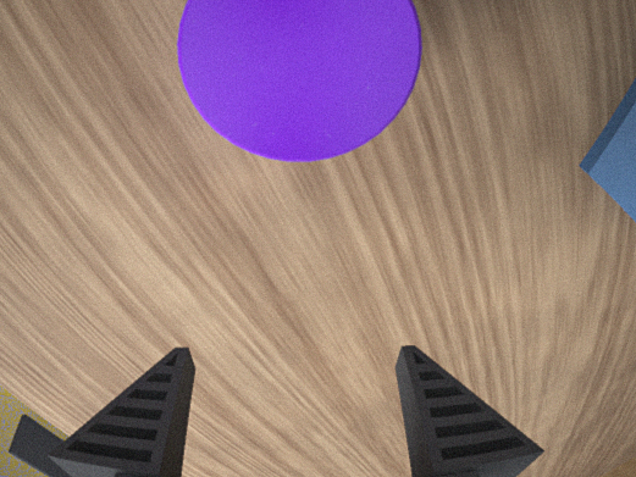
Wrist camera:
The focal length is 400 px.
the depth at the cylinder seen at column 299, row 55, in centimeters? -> 7.0
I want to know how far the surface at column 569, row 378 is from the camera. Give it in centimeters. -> 23.2
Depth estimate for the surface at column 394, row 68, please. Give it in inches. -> 2.9
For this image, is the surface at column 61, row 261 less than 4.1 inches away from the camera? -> No.
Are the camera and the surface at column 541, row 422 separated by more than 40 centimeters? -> No.
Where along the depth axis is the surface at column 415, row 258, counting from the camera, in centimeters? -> 15.6
